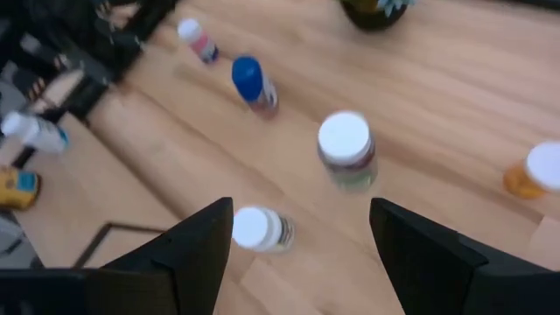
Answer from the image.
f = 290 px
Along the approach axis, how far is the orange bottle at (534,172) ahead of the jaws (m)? Looks like 0.145 metres.
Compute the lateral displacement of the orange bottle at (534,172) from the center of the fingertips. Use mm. From here, 226 millimetres right.
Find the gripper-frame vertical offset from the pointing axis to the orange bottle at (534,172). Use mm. You'd move 46 millimetres down.
